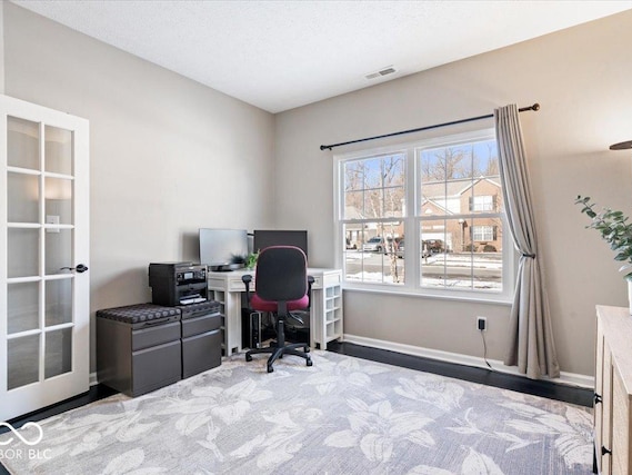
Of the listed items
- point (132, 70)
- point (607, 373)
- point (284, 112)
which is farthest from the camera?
point (284, 112)

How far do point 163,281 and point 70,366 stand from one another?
35.4 inches

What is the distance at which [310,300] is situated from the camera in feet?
12.5

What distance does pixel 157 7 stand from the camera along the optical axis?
2.54 metres

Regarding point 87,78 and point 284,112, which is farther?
point 284,112

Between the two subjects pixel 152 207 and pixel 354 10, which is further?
pixel 152 207

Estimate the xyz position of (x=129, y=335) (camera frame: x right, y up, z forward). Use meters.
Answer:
(-1.42, -0.75, 2.64)

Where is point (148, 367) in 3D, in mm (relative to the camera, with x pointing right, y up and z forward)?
(-1310, -1017, 2704)

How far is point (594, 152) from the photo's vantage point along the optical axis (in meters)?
2.72

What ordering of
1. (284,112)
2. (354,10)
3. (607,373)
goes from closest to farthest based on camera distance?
(607,373) → (354,10) → (284,112)

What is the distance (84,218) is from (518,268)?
12.1 ft

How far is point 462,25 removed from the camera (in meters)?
2.74

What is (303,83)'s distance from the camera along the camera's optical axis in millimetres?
3807

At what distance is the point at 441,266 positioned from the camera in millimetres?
3520

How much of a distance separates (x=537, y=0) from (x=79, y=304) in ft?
13.5

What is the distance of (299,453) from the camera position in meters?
1.93

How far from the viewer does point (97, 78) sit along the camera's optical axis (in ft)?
9.76

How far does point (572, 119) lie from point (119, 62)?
12.9ft

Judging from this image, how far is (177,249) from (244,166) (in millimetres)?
1394

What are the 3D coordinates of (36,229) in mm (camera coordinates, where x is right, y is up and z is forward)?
(-2041, 57, 2533)

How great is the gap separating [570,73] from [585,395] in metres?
2.56

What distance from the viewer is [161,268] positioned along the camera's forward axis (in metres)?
3.08

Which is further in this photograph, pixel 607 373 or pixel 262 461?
pixel 262 461
